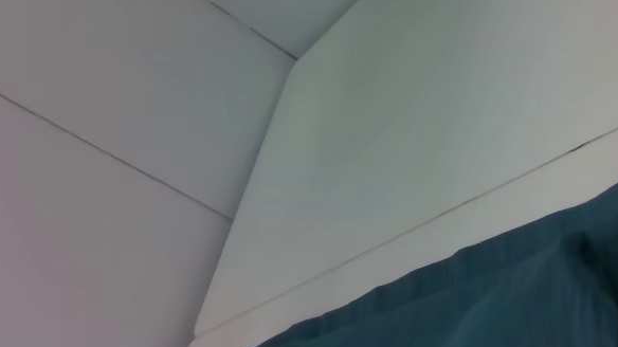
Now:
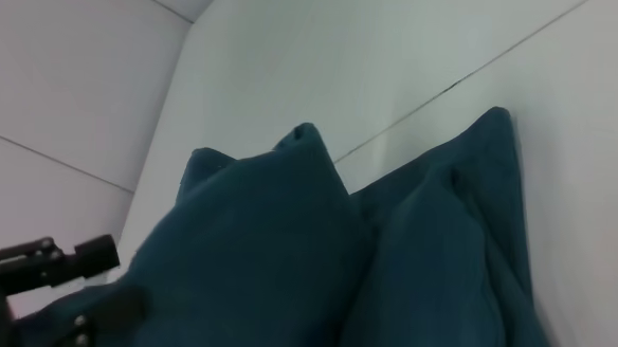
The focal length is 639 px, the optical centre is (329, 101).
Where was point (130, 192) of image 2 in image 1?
[230, 219]
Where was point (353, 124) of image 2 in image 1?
[466, 177]
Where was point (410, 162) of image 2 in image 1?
[530, 223]
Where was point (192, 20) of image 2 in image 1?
[296, 56]
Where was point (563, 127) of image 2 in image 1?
out of view
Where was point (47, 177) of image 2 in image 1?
[154, 198]
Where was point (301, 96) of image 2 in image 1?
[408, 143]
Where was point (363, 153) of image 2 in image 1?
[477, 209]
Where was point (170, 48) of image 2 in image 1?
[274, 82]
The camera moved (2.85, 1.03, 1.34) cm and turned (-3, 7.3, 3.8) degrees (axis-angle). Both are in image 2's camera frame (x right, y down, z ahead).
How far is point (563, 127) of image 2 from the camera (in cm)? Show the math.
Same point in image 1: out of view, so can't triangulate
Depth ≈ 35.6 cm
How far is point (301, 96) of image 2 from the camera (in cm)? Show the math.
Same point in image 1: (408, 143)
Lens distortion: small
Corrected for the turn = (408, 143) rotated by (3, -7.3, -3.8) degrees = (328, 107)
Parallax in x = 328 - 301 = 27 px
Pixels from centre = 328 - 329 = -1 px
Depth = (focal length · move right - pixels from centre · move ahead) / parallax = (639 · 2.85 - (-1) · 1.34) / 27 = (1821.15 - (-1.34)) / 27 = 1822.49 / 27 = 67.5 cm
